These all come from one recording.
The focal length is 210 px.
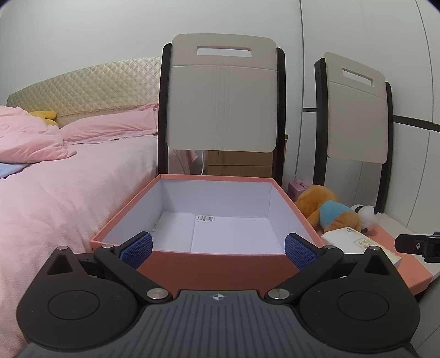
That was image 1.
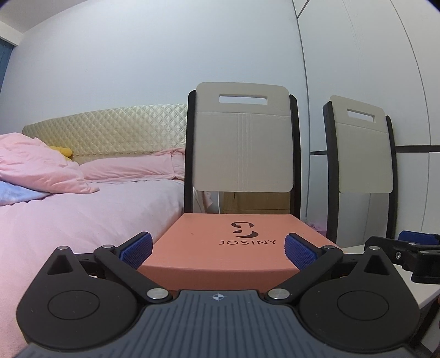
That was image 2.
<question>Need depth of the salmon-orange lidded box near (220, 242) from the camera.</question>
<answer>331 millimeters</answer>
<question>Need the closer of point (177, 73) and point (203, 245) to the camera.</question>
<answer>Point (203, 245)</answer>
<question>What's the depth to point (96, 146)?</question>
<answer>1275 millimeters</answer>
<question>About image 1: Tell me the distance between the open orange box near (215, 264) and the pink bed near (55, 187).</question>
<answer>276 millimeters</answer>
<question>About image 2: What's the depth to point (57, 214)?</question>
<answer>255 millimeters</answer>
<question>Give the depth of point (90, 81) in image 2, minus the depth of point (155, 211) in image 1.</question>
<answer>848 millimeters</answer>
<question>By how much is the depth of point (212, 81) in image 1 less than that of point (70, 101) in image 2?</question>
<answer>848 millimeters</answer>
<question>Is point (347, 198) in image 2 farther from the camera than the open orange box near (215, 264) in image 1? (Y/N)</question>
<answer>Y</answer>
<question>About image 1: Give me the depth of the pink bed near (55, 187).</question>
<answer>258 millimeters</answer>
